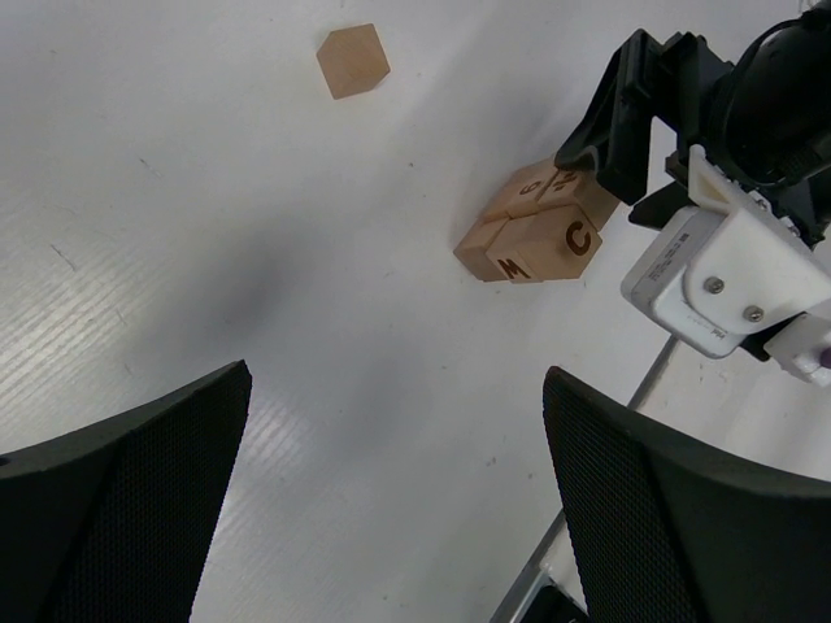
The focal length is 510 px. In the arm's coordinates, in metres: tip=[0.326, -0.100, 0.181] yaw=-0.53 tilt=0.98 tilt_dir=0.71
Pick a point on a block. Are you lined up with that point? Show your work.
Block: at (351, 55)
Going straight down, the gripper lands at: (279, 348)
Error right in the picture ≈ 0.032 m
Error up in the picture ≈ 0.173 m
Picture right, in the arm's axes = (cos(yaw), sin(yaw)) = (cos(-0.53), sin(-0.53)) = (0.863, -0.506)
Picture up, in the arm's axes = (-sin(yaw), cos(yaw)) = (0.506, 0.863)
Move = error right × picture right + error up × picture up = 0.032 × (0.863, -0.506) + 0.173 × (0.506, 0.863) = (0.115, 0.133) m
Goal = tip + move = (0.326, -0.100) + (0.115, 0.133) = (0.441, 0.033) m
Distance to move = √(0.115² + 0.133²) = 0.176 m
Lined up (within 0.02 m)? 0.176 ≥ 0.02, so no
